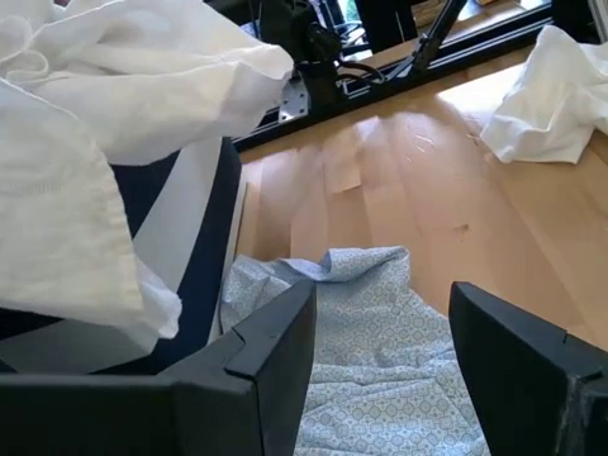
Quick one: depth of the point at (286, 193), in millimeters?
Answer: 558 mm.
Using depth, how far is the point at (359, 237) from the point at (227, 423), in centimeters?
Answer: 39.7 cm.
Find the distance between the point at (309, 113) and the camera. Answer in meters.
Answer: 0.660 m.
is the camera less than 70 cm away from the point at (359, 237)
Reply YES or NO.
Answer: YES.
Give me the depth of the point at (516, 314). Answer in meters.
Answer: 0.080 m.
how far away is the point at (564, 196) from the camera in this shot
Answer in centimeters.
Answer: 36.6 cm.
